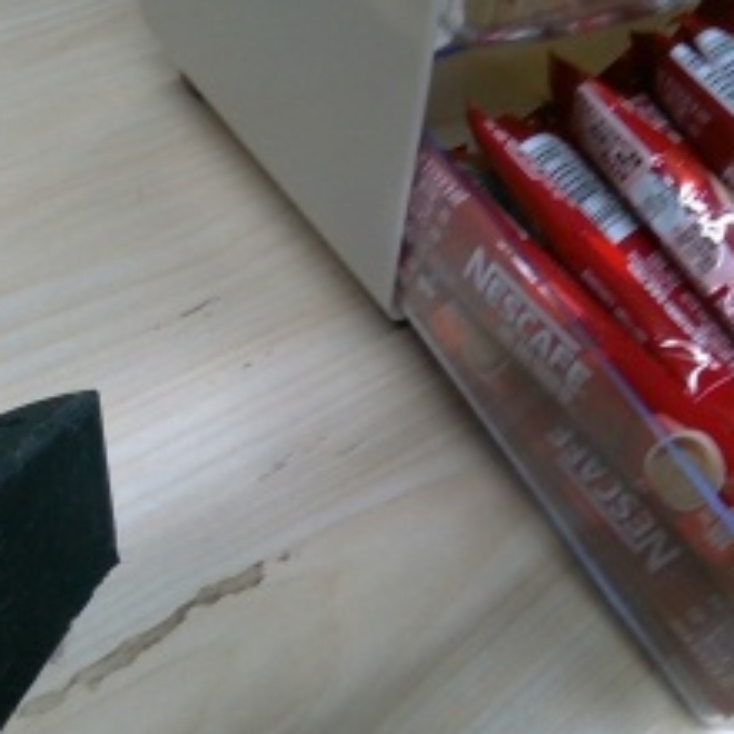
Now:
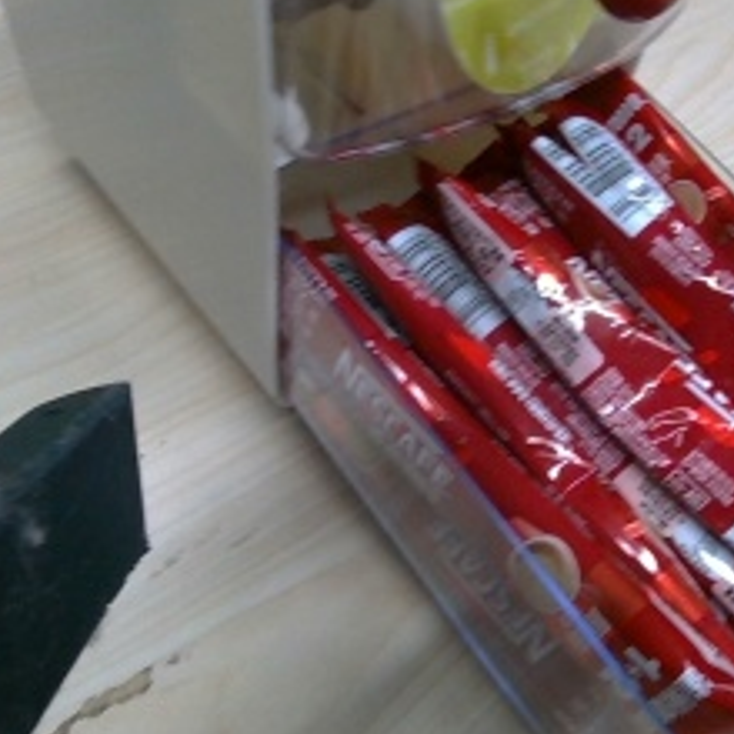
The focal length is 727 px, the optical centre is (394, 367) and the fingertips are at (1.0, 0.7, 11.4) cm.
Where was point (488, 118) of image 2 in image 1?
[627, 17]
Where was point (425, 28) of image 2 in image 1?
out of view
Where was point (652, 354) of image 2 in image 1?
out of view
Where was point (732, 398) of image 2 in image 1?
out of view
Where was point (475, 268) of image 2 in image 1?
[608, 176]
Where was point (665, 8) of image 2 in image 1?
out of view
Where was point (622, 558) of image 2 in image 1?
out of view
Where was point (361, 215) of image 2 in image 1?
[494, 119]
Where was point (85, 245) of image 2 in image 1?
[192, 161]
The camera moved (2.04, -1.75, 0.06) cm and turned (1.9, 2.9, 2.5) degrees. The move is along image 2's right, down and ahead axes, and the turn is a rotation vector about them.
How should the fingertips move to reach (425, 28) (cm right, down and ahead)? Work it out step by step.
Same point in image 1: out of view, so can't triangulate
Depth by eye ≈ 13.3 cm
Right of the camera = (x − centre x) × depth ÷ focal length = (425 − 394) × 13.3 ÷ 727 = 0.6 cm
Down from the camera = (y − centre y) × depth ÷ focal length = (28 − 367) × 13.3 ÷ 727 = -6.2 cm
Offset = (right, down, depth) − fingertips = (0.6, -6.2, 13.3) − (1.0, 0.7, 11.4) = (-0.4, -6.9, 1.9) cm
Between the fingers? no
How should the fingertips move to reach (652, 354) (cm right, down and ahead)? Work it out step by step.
Same point in image 1: out of view, so can't triangulate
Depth by eye ≈ 16.2 cm
Right of the camera = (x − centre x) × depth ÷ focal length = (652 − 394) × 16.2 ÷ 727 = 5.7 cm
Down from the camera = (y − centre y) × depth ÷ focal length = (354 − 367) × 16.2 ÷ 727 = -0.3 cm
Offset = (right, down, depth) − fingertips = (5.7, -0.3, 16.2) − (1.0, 0.7, 11.4) = (4.7, -1.0, 4.8) cm
Between the fingers? no
